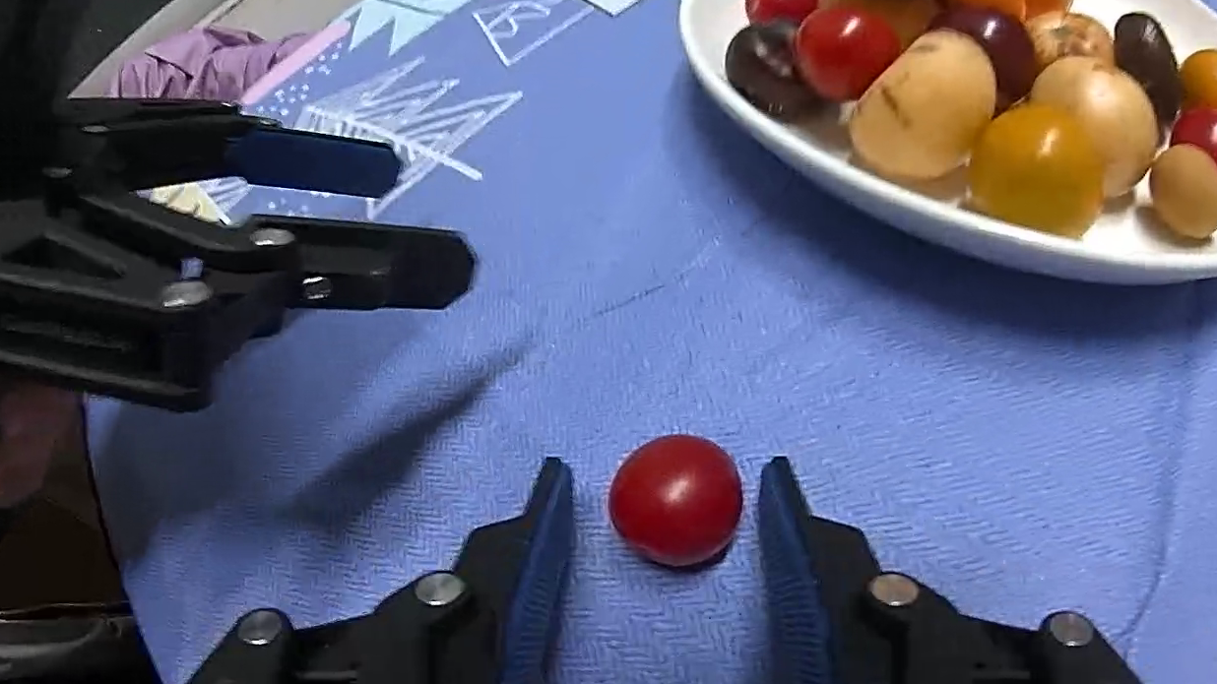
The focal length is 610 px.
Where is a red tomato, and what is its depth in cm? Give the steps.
Pixel: (675, 502)
Opposite edges: (654, 564), (697, 436)
Apparent size = √((697 - 654)² + (564 - 436)²) = 135 px
True size ≈ 2.7 cm
Distance from the camera = focal length · true size / apparent size = 610 · 2.7 / 135 = 12.2 cm
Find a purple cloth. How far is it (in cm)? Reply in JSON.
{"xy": [198, 57], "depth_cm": 63.8}
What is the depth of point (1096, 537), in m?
0.10
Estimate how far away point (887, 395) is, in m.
0.14
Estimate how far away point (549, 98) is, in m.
0.25
